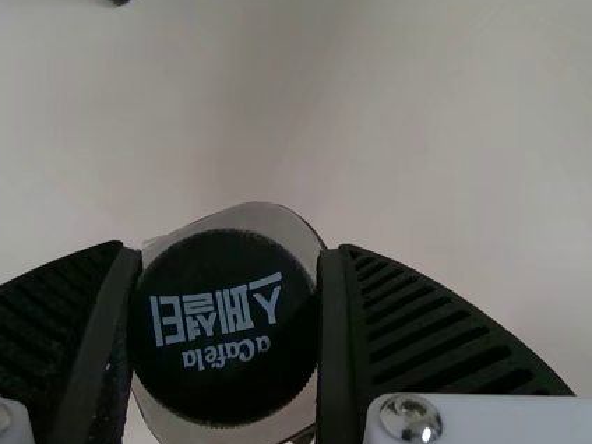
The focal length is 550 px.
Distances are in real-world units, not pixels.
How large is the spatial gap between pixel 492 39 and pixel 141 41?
0.262 m

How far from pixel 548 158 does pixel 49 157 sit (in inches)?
13.49

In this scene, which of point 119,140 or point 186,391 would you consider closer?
point 186,391

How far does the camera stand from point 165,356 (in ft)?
0.341

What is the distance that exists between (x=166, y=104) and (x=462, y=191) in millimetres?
214

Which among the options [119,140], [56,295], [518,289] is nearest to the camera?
[56,295]

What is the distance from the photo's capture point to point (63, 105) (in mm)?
384

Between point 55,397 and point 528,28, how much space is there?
427 mm

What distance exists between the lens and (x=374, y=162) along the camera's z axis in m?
0.372

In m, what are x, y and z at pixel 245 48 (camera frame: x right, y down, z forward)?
(-0.038, -0.130, 0.401)

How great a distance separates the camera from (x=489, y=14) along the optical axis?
0.414 meters

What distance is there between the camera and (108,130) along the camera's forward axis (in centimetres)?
37.8

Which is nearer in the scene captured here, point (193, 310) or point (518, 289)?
point (193, 310)

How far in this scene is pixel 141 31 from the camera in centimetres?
40.5

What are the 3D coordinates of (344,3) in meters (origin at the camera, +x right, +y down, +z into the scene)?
(0.037, -0.168, 0.415)

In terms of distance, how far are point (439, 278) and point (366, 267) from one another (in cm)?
24.6

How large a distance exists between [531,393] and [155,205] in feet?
1.011

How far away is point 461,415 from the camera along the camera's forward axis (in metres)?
0.070

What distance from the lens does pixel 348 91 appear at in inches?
15.36

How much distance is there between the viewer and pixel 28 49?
0.399 meters

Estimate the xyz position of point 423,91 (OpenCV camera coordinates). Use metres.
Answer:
(0.091, -0.093, 0.391)

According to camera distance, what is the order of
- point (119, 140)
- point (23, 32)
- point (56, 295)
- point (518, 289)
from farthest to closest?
point (23, 32)
point (119, 140)
point (518, 289)
point (56, 295)

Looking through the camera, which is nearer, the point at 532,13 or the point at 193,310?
the point at 193,310
